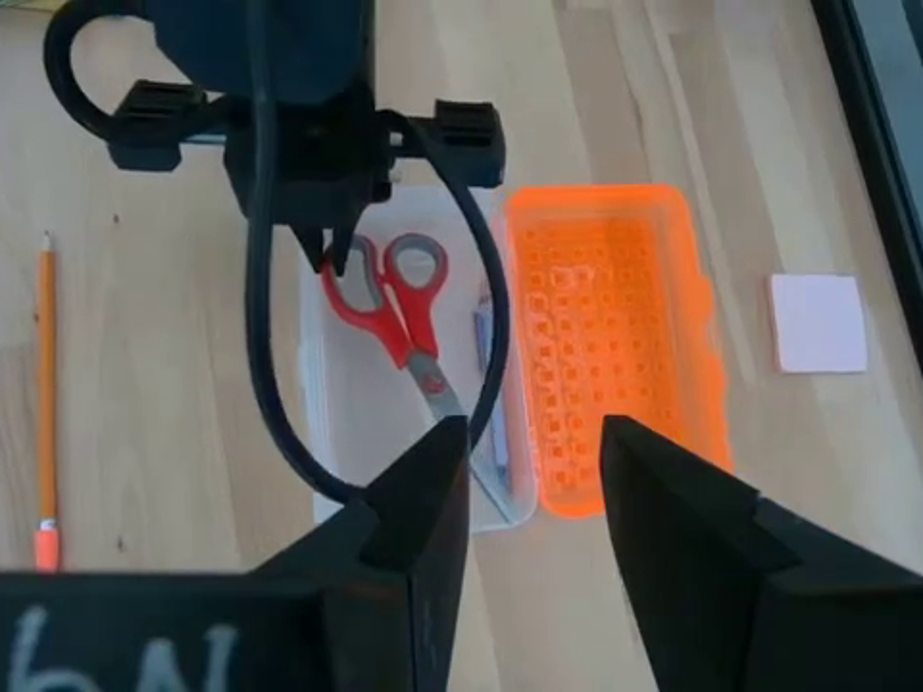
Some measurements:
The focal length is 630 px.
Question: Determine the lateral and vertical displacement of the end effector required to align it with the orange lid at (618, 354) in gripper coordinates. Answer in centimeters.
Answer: To center the orange lid at (618, 354) on the tool axis, the gripper moves 9.8 cm right and 10.4 cm down.

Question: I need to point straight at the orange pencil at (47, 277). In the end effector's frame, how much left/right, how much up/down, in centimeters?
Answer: The gripper should go 26.6 cm left and 3.7 cm down.

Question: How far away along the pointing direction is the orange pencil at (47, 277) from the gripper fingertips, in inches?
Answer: Something like 10.7 in.

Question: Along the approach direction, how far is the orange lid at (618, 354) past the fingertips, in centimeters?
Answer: The orange lid at (618, 354) is 31.6 cm ahead.

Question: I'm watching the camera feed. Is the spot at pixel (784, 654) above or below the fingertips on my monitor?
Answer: In the camera image, the spot at pixel (784, 654) is below the fingertips.

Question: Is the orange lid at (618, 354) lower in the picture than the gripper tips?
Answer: No.

